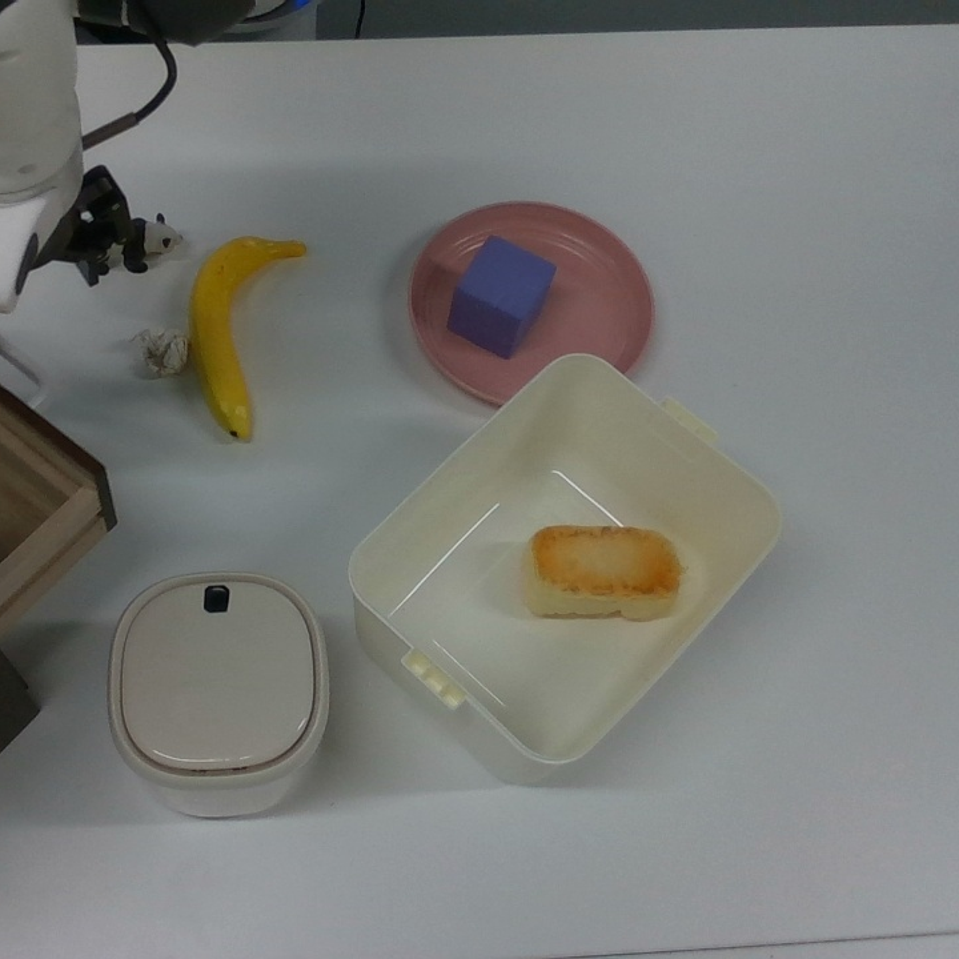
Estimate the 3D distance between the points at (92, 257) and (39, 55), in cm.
27.3
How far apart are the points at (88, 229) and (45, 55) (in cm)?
26.6
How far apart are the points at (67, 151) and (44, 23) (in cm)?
10.1
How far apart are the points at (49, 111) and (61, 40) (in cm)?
3.6
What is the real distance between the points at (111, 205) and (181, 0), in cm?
18.5
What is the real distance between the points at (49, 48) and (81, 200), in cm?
21.6
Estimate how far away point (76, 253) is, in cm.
74.2
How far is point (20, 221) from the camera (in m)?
0.596
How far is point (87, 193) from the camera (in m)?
0.722
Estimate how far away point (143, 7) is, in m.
0.566
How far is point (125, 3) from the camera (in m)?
0.566
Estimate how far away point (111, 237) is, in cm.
77.4
